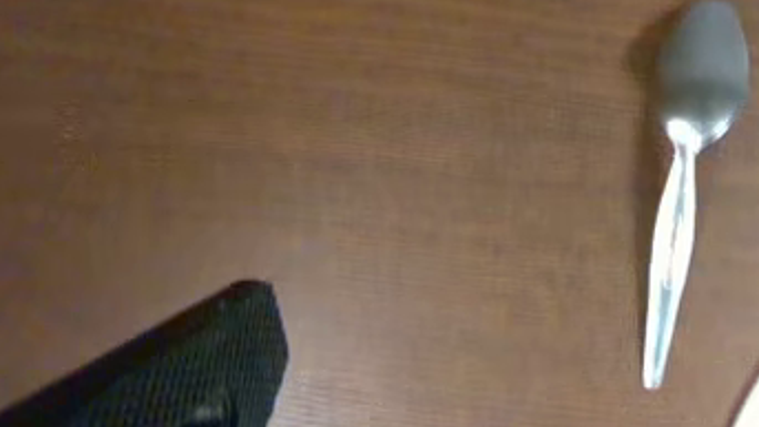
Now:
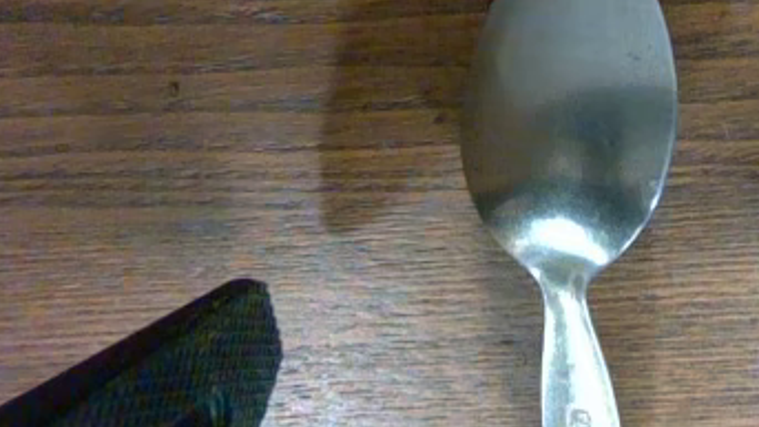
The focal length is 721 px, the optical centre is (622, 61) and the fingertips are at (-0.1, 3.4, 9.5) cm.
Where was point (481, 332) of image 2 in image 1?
[624, 185]
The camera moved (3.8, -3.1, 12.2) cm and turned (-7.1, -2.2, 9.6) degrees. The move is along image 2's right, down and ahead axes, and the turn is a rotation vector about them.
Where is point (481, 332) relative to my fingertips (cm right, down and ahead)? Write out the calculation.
Match in image 1: (624, 185)
Lens distortion: small
Without the rotation = (624, 185) rotated by (7.1, 2.2, -9.6) degrees = (664, 91)
Disparity in y = 91 − 332 = -241 px
Pixels from centre = 91 − 61 = 30 px
Depth = (focal length × move down − pixels from centre × move ahead) / disparity = (721 × (-3.1) − 30 × 12.2) / (-241) = (-2235.1 − 366) / (-241) = -2601.1 / (-241) = 10.8 cm
Right of the camera = (x − centre x) × depth / focal length = (481 − 622) × 10.8 / 721 = -2.1 cm
Down from the camera = (y − centre y) × depth / focal length = (332 − 61) × 10.8 / 721 = 4.1 cm
From the fingertips = (right, down, depth) − fingertips = (-2.1, 4.1, 10.8) − (-0.1, 3.4, 9.5) = (-2.0, 0.7, 1.3) cm
Between the fingers? maybe
